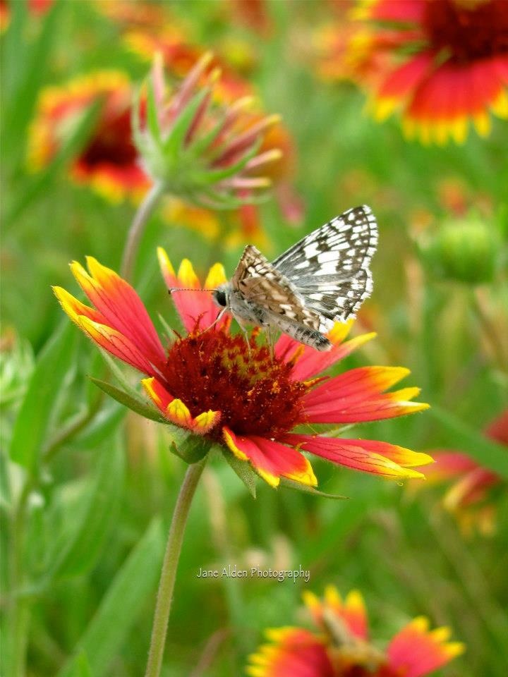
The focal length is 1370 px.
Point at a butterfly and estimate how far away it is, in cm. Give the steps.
Pixel: (305, 281)
Opposite edges: (235, 319), (376, 244)
Apparent size = √((376 − 235)² + (319 − 244)²) = 160 px
Real size ≈ 2.0 cm
Depth = focal length × real size / apparent size = 1370 × 2.0 / 160 = 17.1 cm
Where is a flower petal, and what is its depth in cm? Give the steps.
Pixel: (363, 454)
Opposite edges: (283, 438), (430, 461)
Apparent size = √((430 − 283)² + (461 − 438)²) = 149 px
Real size ≈ 1.7 cm
Depth = focal length × real size / apparent size = 1370 × 1.7 / 149 = 15.6 cm
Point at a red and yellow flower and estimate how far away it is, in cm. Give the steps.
Pixel: (247, 379)
Opposite edges: (55, 288), (425, 463)
Apparent size = √((425 − 55)² + (463 − 288)²) = 409 px
Real size ≈ 4.9 cm
Depth = focal length × real size / apparent size = 1370 × 4.9 / 409 = 16.4 cm
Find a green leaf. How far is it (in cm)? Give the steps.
Pixel: (42, 397)
Opposite edges: (20, 463), (68, 322)
Apparent size = √((68 − 20)² + (463 − 322)²) = 149 px
Real size ≈ 1.9 cm
Depth = focal length × real size / apparent size = 1370 × 1.9 / 149 = 17.5 cm
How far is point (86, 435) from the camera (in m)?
0.189
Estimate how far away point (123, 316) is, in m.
0.163
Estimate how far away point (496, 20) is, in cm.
27.4
